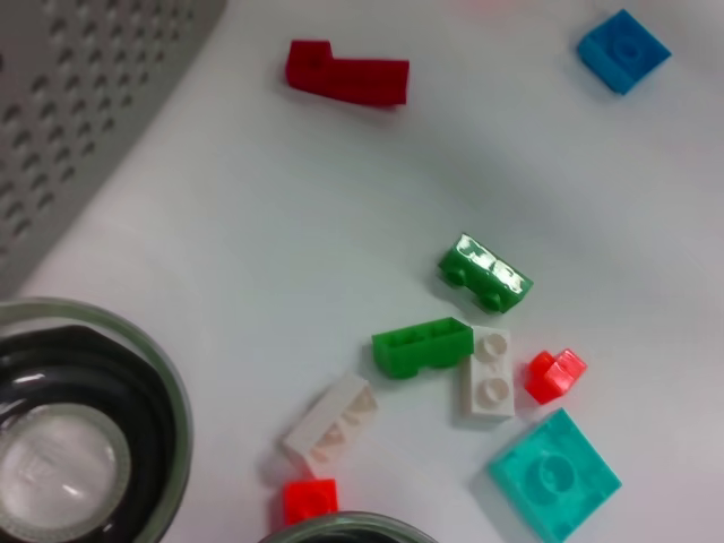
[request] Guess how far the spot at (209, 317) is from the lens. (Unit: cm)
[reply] ~23.4 cm
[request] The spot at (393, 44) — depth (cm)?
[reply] ~30.1 cm
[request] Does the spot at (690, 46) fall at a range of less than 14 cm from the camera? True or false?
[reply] false
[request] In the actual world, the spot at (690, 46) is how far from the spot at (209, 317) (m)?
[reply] ~0.270 m
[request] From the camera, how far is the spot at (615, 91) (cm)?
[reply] ~31.2 cm
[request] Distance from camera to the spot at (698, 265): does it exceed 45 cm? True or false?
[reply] false
